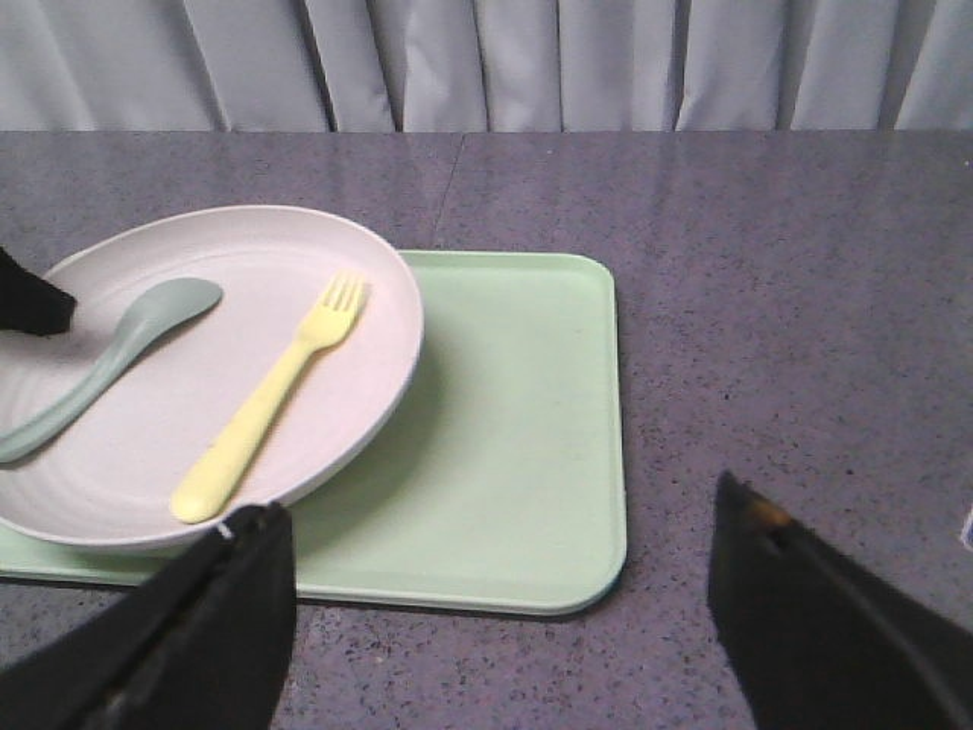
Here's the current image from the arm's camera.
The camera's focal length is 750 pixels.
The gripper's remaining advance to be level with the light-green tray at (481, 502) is 200 mm.
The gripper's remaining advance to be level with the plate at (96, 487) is 216 mm.
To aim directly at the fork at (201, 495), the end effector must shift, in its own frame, down.
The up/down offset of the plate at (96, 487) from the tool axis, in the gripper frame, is 119 mm down.
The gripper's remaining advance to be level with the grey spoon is 336 mm.
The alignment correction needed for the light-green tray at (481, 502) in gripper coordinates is 5 mm to the left and 117 mm down.
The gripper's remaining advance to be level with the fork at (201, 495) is 200 mm.
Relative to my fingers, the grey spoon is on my left.
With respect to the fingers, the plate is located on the left.
